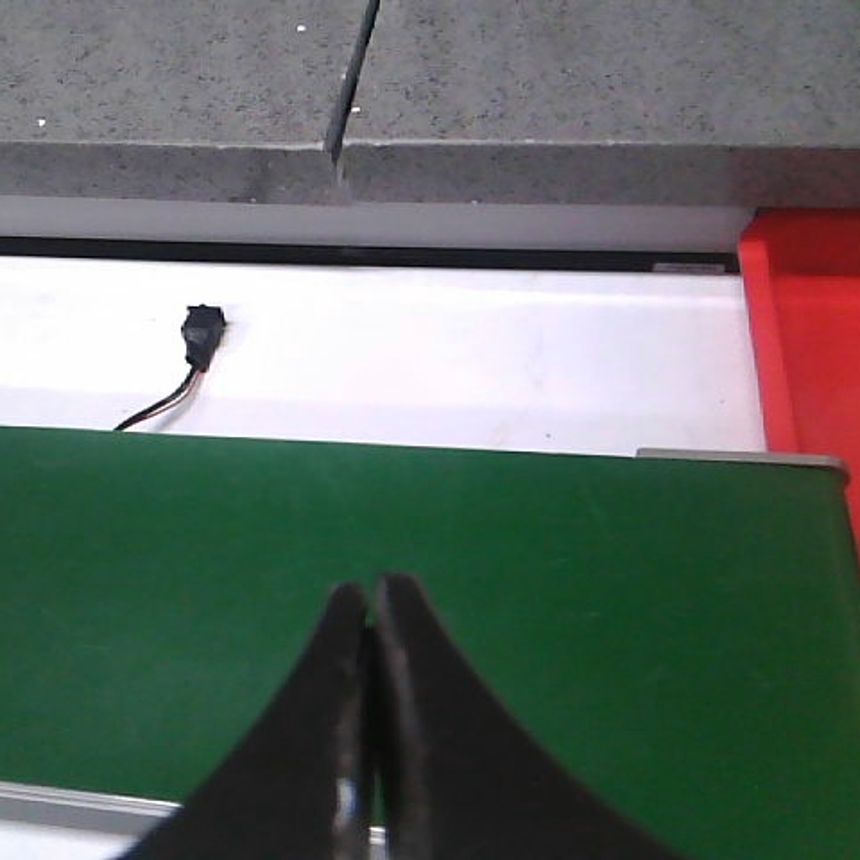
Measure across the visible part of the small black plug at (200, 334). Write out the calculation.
True size: about 3.7 cm
Opposite edges: (191, 364), (210, 306)
Apparent size = sqrt((210 - 191)^2 + (364 - 306)^2) = 61 px
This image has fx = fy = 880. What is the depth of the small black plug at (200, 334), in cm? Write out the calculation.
Depth = focal length * true size / apparent size = 880 * 3.7 / 61 = 53.4 cm
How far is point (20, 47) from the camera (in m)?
0.550
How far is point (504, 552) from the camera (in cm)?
33.9
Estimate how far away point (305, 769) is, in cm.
7.1
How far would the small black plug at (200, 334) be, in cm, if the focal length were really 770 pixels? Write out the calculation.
Depth = focal length * true size / apparent size = 770 * 3.7 / 61 = 46.7 cm
